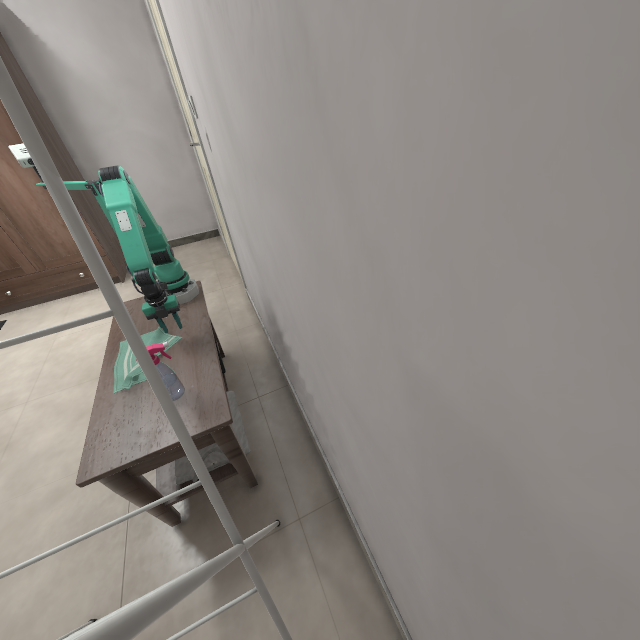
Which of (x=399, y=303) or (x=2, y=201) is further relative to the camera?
(x=2, y=201)

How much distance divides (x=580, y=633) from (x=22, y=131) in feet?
1.84

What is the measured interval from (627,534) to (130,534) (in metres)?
1.43

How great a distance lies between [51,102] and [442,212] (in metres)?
3.39

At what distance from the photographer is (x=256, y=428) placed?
1.35 meters

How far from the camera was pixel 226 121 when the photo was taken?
0.74m

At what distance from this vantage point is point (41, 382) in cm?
172.4

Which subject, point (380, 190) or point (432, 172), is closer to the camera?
point (432, 172)

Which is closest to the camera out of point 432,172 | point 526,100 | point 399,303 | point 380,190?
point 526,100

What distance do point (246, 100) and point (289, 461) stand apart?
121.5 cm

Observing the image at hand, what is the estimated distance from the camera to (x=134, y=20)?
7.116 feet

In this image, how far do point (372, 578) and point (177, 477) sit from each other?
2.437ft

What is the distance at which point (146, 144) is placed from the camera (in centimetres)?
258.9

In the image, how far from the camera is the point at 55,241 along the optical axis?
2.24 meters

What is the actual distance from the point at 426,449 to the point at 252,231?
2.786 ft

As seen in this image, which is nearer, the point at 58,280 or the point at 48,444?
the point at 48,444

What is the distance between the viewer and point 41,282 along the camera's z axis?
92.46 inches

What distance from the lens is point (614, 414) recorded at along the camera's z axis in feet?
0.42

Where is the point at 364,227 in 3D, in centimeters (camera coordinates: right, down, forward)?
(4.3, -8.9, 27.7)

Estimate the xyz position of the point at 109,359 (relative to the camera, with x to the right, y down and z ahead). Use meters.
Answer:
(-0.789, 0.148, 1.074)

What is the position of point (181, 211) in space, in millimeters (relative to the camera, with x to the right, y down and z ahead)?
(-1447, -1133, 2994)

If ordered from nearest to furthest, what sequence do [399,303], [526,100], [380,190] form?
[526,100] → [380,190] → [399,303]

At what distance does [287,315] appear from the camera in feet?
2.84
